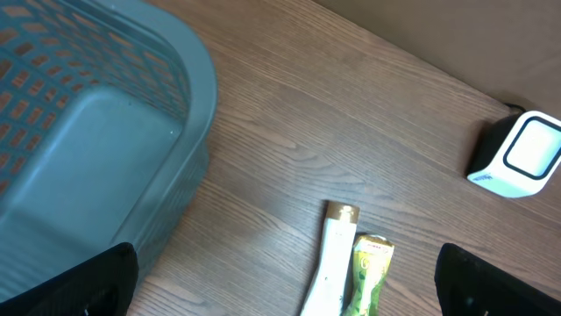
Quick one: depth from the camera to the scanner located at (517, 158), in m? The camera is separated from the scanner located at (517, 158) by 0.427 meters.
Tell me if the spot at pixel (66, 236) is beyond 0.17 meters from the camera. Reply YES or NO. YES.
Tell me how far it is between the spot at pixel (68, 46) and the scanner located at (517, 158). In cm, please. The estimated distance from the scanner located at (517, 158) to the spot at pixel (68, 46) is 63.3 centimeters.
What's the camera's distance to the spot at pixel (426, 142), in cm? The spot at pixel (426, 142) lies at roughly 49.3 centimeters from the camera.
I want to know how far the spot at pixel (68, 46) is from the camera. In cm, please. Along the camera's viewing axis, the spot at pixel (68, 46) is 33.7 centimeters out.
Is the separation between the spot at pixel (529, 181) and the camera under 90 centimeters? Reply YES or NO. YES.
